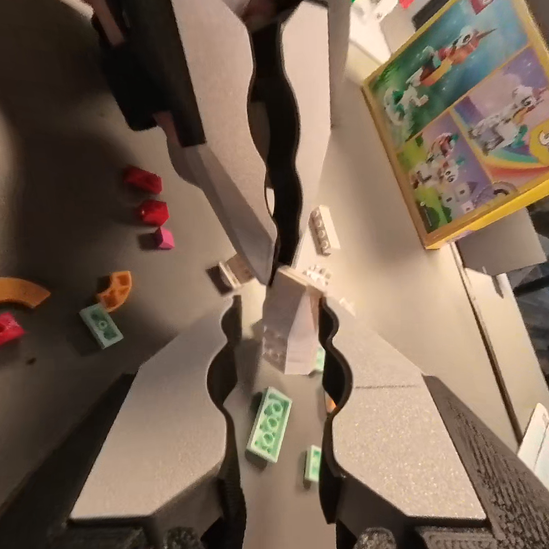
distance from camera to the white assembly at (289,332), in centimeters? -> The camera is 16.1 cm from the white assembly at (289,332).
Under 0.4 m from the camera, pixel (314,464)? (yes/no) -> yes
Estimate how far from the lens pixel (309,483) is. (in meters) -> Roughly 0.173 m.
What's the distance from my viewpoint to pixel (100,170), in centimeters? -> That's 17.8 cm.
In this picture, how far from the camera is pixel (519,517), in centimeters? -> About 5.6 cm.
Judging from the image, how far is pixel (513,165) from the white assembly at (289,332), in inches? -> It comes to 11.1 in.
